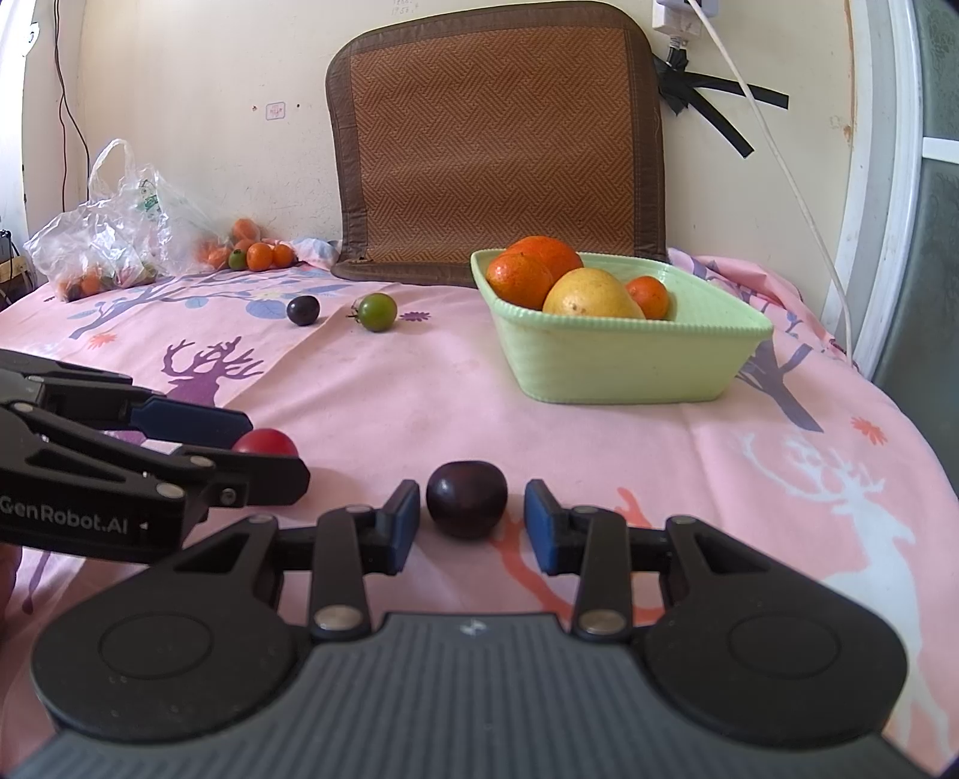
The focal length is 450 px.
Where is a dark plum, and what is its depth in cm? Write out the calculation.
Pixel: (467, 493)
Edge pixels: (425, 500), (506, 500)
Size in the image = 506 - 425 = 81 px
Actual size ~ 2.7 cm
Distance = focal length * actual size / size in the image = 450 * 2.7 / 81 = 15.0 cm
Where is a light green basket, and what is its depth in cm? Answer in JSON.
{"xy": [687, 358], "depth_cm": 21.4}
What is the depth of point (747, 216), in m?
0.43
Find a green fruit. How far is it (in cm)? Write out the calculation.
Pixel: (374, 312)
Edge pixels: (363, 326), (391, 298)
Size in the image = sqrt((391 - 363)**2 + (326 - 298)**2) = 40 px
Actual size ~ 2.8 cm
Distance = focal length * actual size / size in the image = 450 * 2.8 / 40 = 31.5 cm
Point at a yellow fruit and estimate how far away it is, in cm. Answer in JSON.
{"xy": [587, 290], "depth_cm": 22.2}
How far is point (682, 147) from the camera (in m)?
0.42
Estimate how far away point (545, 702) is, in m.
0.04
